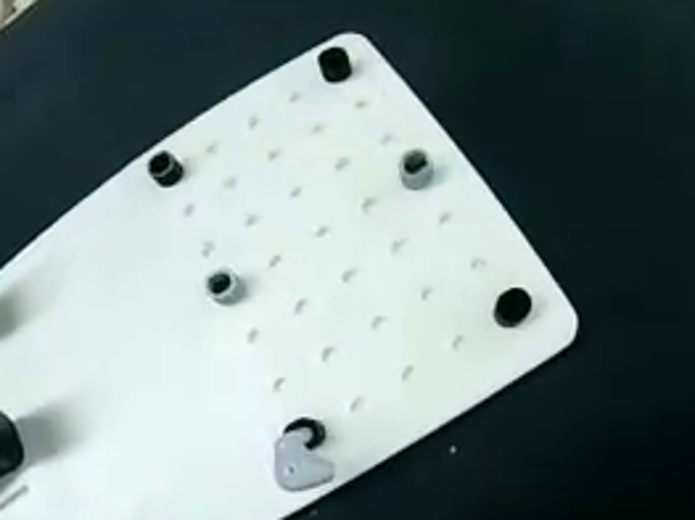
1. Which is the far one, pixel (627,85) or pixel (373,418)?
Pixel (627,85) is deeper.
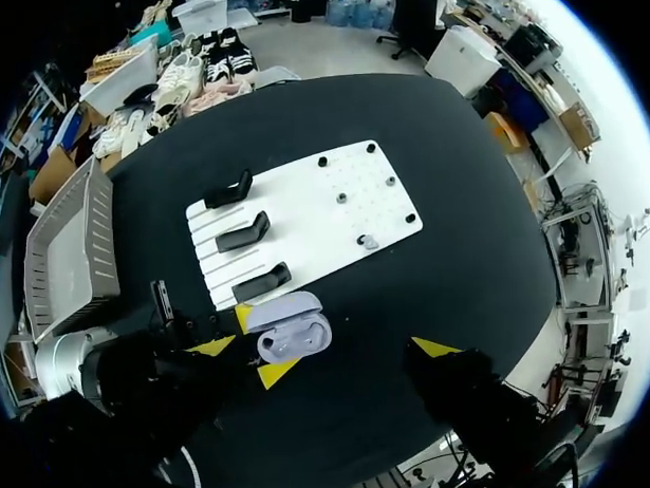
2. Which is the far one, pixel (245,148) or pixel (354,95)?
Pixel (354,95) is deeper.
